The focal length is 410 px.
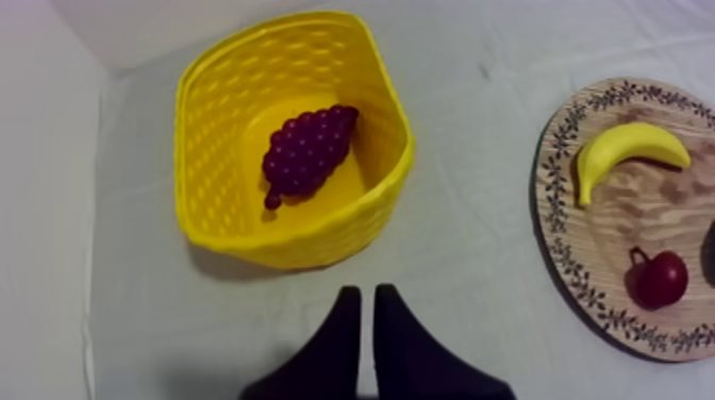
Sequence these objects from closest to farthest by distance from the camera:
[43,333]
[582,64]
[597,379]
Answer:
1. [597,379]
2. [43,333]
3. [582,64]

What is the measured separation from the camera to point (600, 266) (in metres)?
0.33

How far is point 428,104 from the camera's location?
44.2cm

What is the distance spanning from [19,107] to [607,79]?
696mm

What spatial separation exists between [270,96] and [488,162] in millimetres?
253

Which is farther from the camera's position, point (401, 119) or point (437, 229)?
point (437, 229)

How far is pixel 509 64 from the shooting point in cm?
44.7

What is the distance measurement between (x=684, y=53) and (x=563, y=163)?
306mm

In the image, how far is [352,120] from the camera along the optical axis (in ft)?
1.38

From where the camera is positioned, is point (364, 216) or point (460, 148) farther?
point (460, 148)

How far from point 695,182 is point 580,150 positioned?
0.506ft

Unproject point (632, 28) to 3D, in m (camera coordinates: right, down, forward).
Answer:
(0.385, -0.246, 0.442)

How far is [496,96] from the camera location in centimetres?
43.2

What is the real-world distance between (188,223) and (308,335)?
149mm

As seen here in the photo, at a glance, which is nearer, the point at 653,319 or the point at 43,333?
the point at 653,319

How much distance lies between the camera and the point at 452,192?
1.299 feet

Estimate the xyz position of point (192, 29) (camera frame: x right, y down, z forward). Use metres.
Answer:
(-0.245, -0.260, 0.538)

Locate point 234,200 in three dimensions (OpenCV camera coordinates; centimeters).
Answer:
(-12.4, -0.3, 40.5)

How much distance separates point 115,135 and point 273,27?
0.30m

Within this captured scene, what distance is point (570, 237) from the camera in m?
0.35

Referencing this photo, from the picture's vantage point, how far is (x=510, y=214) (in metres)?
0.38

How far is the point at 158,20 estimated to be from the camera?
1.660 ft

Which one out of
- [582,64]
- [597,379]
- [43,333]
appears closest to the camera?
[597,379]
